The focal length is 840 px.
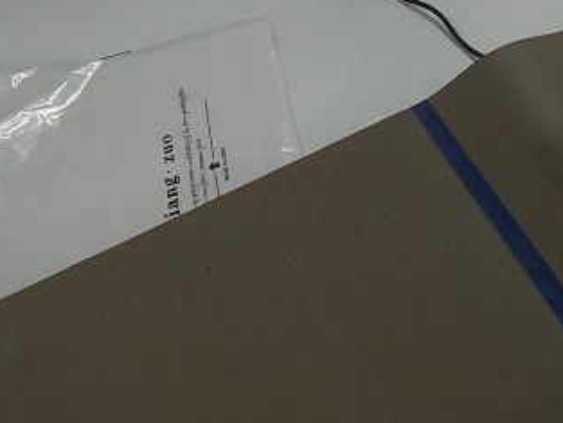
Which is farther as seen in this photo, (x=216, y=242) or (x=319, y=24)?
(x=319, y=24)

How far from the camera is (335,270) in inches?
15.39

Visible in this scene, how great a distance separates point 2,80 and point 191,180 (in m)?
0.192

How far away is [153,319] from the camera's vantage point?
0.401 metres

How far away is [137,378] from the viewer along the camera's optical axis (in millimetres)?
386

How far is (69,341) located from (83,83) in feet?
0.994

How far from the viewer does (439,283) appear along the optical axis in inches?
14.70

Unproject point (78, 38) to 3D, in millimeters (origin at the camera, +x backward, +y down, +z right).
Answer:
(-695, -138, -162)

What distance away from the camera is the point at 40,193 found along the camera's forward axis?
23.63 inches

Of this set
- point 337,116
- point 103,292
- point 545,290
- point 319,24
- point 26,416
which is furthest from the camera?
point 319,24

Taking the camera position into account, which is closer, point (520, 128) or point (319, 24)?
point (520, 128)

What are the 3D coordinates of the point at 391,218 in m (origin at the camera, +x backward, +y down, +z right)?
(-0.399, 0.003, 0.053)

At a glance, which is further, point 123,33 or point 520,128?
point 123,33

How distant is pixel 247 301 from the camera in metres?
0.394

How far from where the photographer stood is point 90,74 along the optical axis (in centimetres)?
66.4

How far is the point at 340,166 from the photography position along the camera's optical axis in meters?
0.424

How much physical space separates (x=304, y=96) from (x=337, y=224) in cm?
21.4

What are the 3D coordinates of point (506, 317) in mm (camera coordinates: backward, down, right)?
(-356, 46, 98)

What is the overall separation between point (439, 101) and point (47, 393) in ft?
0.779

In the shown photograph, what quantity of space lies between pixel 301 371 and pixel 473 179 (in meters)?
0.125

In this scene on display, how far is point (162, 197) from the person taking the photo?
57.7 cm

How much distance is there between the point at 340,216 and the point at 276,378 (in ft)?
0.284

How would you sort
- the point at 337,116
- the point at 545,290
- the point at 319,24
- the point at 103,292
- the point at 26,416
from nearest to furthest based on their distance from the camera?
the point at 545,290
the point at 26,416
the point at 103,292
the point at 337,116
the point at 319,24
